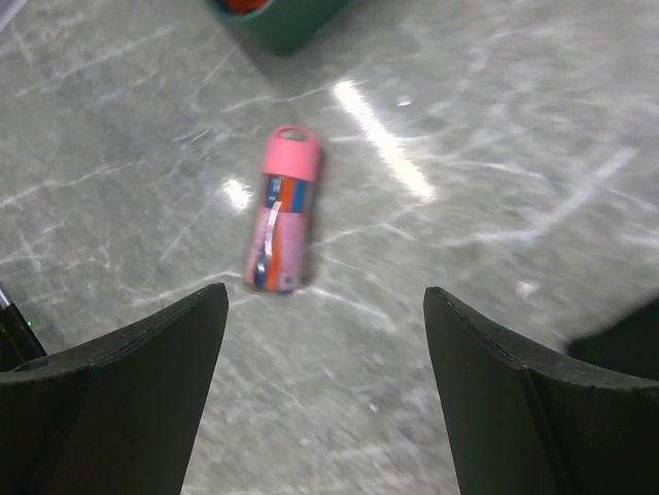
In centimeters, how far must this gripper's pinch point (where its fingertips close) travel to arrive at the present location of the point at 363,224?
19.5

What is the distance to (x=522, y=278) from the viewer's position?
314 millimetres

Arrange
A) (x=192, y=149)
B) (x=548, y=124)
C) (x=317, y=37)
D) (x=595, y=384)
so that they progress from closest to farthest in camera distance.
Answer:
1. (x=595, y=384)
2. (x=548, y=124)
3. (x=317, y=37)
4. (x=192, y=149)

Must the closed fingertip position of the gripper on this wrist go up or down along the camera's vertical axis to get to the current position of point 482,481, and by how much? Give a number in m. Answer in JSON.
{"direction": "down", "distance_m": 0.034}

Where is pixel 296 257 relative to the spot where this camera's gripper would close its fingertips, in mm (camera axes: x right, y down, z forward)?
(-27, -9, 171)

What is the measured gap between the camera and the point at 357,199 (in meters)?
0.339

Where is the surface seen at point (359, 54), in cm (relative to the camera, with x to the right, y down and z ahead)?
(1.9, -15.8, 33.4)

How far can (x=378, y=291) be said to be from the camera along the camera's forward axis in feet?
1.112

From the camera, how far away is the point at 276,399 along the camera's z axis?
362 mm

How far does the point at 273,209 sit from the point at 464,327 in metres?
0.232

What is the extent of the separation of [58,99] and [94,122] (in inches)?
1.93

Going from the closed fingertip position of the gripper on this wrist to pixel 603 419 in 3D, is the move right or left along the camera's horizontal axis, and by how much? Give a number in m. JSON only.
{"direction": "right", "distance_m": 0.038}

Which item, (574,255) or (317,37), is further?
(317,37)

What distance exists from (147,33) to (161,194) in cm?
15.1

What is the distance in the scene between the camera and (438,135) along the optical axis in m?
0.323

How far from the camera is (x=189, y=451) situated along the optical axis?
0.117 m

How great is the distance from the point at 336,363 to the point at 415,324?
7.7 centimetres

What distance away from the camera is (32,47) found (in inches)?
15.88

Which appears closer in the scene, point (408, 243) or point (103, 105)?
point (408, 243)

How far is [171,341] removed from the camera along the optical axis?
10.2 cm

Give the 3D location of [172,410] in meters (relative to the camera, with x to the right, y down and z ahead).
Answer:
(-0.042, 0.043, 0.104)

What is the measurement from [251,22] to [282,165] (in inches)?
3.87

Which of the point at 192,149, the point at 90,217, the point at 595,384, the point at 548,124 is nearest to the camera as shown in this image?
the point at 595,384

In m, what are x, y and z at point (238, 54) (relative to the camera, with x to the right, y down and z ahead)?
(-0.087, -0.169, 0.357)

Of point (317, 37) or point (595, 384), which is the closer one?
point (595, 384)

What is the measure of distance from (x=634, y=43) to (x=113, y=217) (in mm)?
460

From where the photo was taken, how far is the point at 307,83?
344mm
